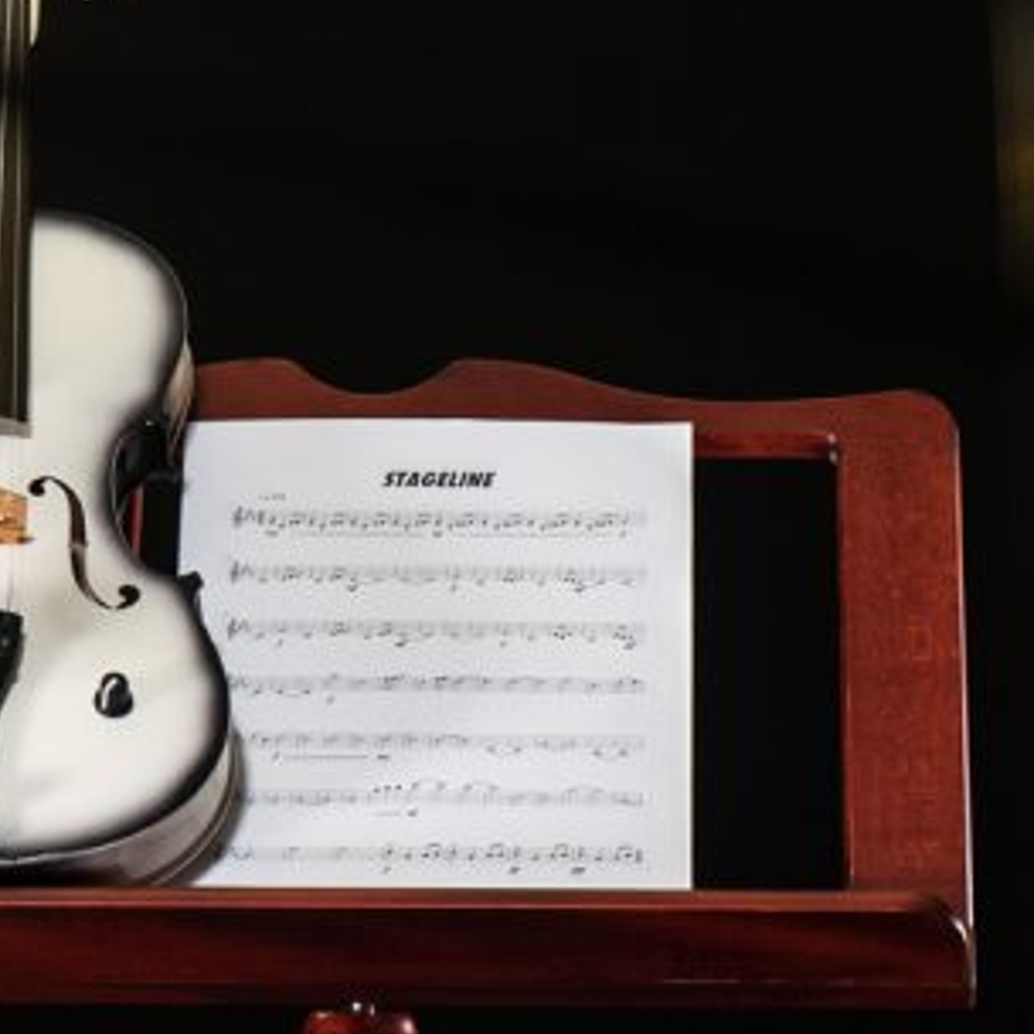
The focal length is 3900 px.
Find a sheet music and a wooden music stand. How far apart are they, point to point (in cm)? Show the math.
Sheet music: pixel (447, 651), depth ≈ 235.8 cm
Wooden music stand: pixel (481, 933), depth ≈ 210.6 cm
Difference in the image plane ≈ 15.3 cm
Depth difference = 235.8 - 210.6 = 25.2 cm
Straight-line distance = √(difference in the image plane² + depth difference²) = √(15.3² + 25.2²) = 29.5 cm
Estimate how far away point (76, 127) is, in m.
3.228
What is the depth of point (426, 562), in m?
2.374
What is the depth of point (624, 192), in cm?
319.6
